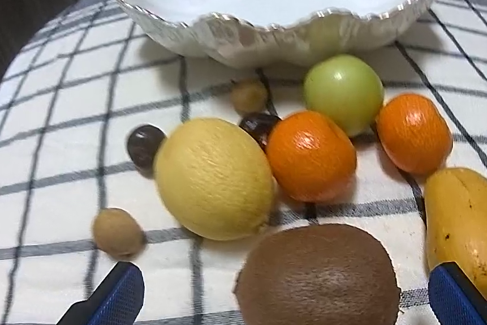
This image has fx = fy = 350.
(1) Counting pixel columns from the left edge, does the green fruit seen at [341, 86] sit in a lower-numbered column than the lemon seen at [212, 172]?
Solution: no
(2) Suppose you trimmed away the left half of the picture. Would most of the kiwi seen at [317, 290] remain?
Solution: yes
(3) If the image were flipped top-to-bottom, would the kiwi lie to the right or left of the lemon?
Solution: right
